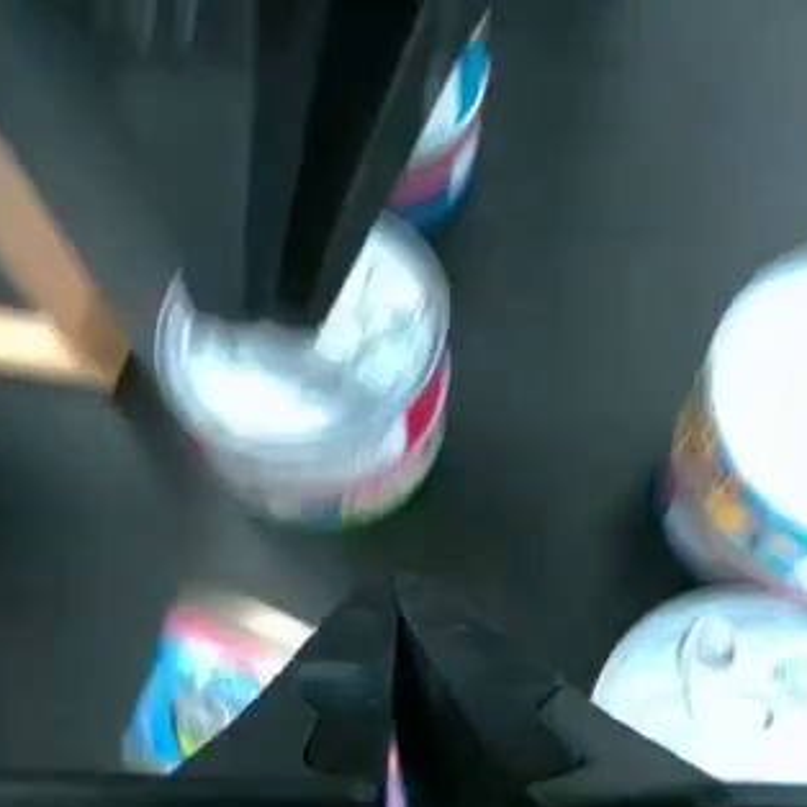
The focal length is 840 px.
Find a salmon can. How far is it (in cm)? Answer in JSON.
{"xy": [435, 181], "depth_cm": 30.6}
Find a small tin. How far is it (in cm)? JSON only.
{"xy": [749, 679], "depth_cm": 21.8}
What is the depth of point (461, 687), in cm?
7.5
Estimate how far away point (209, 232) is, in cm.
11.6
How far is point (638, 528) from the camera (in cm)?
27.2
